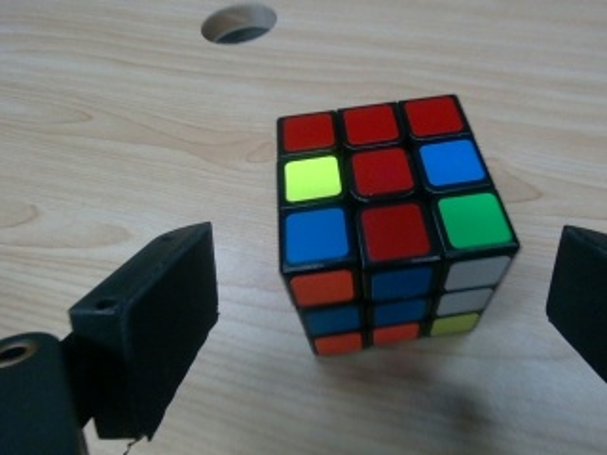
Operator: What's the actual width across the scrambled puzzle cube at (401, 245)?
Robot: 5.5 cm
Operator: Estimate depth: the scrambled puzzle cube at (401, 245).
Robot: 9.8 cm
